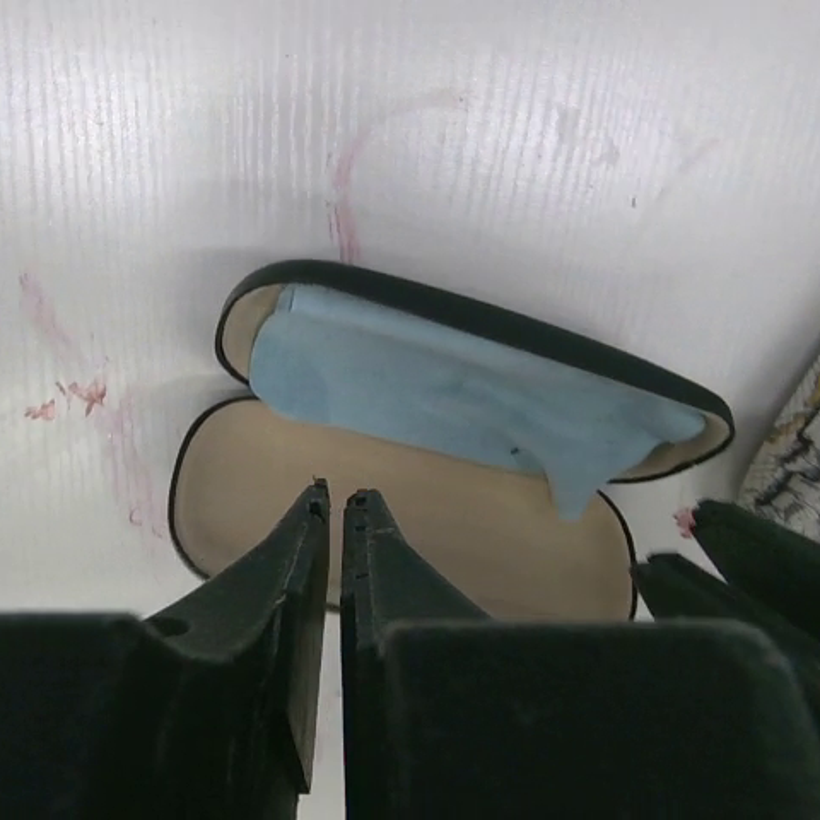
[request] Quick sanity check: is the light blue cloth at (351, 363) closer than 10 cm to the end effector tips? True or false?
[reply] True
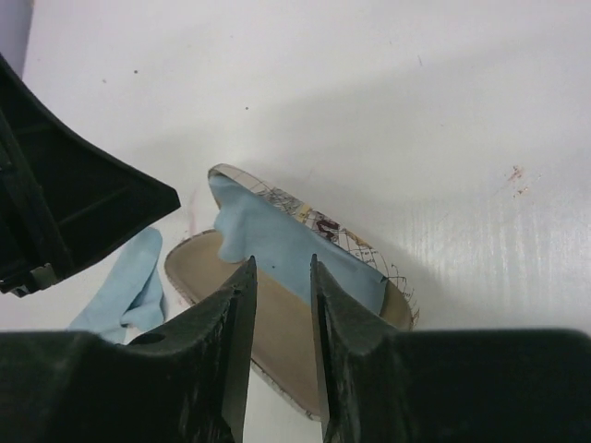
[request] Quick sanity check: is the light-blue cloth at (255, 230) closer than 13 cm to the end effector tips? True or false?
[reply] True
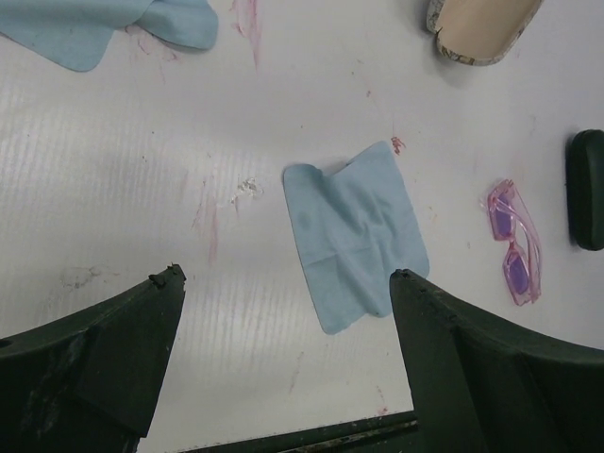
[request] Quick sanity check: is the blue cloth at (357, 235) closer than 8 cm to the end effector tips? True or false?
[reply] False
